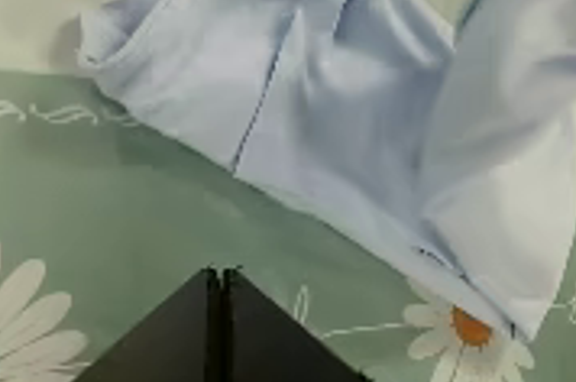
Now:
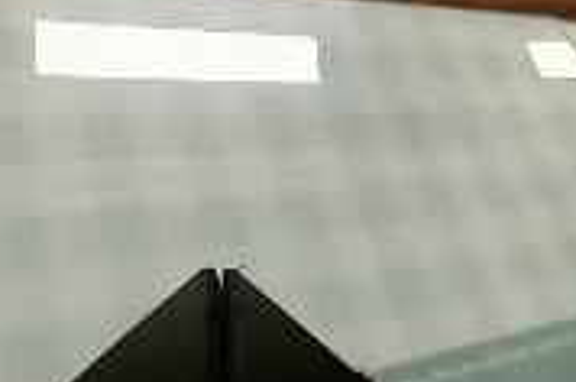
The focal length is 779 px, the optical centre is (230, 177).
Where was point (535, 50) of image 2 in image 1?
out of view
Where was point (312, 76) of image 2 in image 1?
out of view
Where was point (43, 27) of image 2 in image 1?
out of view
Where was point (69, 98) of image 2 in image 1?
out of view
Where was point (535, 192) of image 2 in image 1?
out of view
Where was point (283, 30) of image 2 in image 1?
out of view
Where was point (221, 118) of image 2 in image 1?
out of view
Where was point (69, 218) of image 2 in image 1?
out of view
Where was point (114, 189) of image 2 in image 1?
out of view
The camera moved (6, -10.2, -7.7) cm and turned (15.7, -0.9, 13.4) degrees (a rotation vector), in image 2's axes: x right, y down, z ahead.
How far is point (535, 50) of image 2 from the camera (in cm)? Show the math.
Same point in image 1: out of view, so can't triangulate
Depth ≈ 89.7 cm
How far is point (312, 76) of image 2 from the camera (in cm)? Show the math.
Same point in image 1: out of view, so can't triangulate
Depth ≈ 70.3 cm
